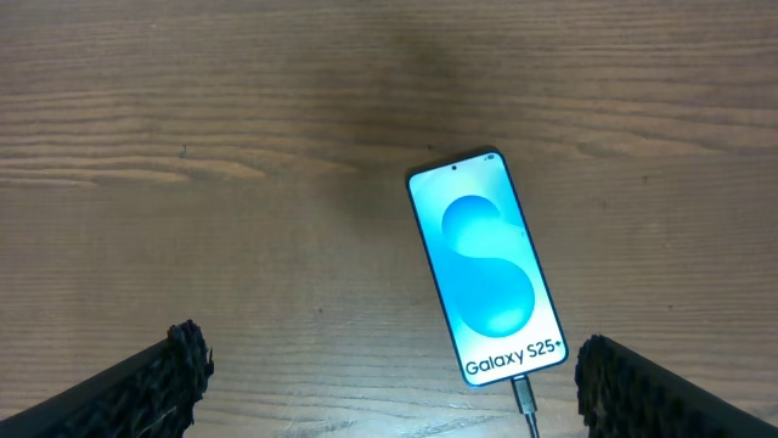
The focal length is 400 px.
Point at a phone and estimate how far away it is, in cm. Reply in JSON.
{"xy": [506, 333], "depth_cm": 27.3}
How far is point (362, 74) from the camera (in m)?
0.32
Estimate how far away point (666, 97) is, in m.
0.30
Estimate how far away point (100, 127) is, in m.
0.32
